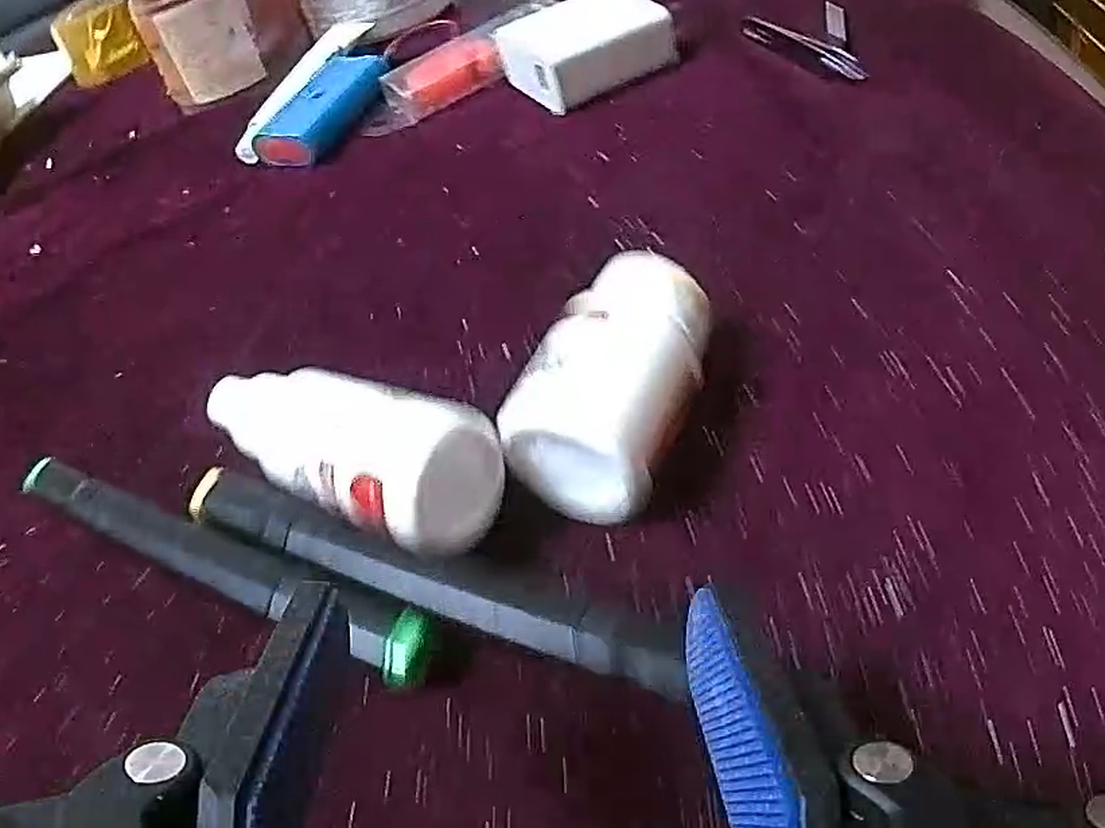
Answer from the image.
Is it the white charger at (595, 41) or the white jar at (595, 411) that's farther from the camera?
A) the white jar B) the white charger
=> B)
Need the white jar at (595, 411)'s length.
A) 11.8 cm B) 6.4 cm
=> B)
Across, is the white jar at (595, 411) bigger than 2.3 cm?
A) No B) Yes
=> B)
Measure how far the white charger at (595, 41) and the white jar at (595, 411) are from each other.
A) 18.8 cm B) 39.4 cm
=> A)
